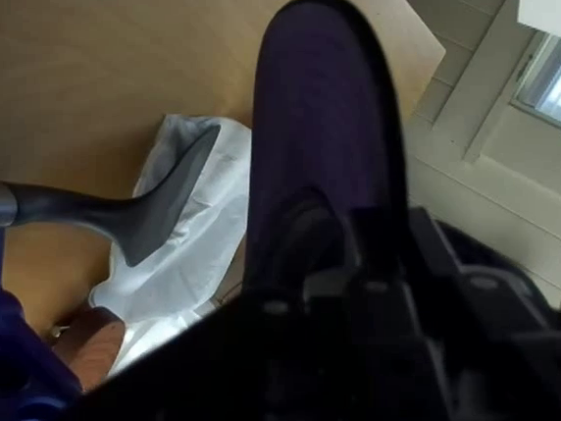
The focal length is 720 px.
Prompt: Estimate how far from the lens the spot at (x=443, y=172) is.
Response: 147.6 centimetres

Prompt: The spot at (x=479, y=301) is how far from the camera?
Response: 12.5 centimetres

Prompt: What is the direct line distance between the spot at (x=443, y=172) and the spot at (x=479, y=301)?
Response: 138.6 centimetres

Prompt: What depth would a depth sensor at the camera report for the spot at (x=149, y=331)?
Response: 50.0 centimetres

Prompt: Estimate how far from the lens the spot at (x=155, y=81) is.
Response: 36.7 centimetres

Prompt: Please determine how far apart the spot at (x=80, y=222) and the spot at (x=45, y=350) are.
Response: 5.9 centimetres

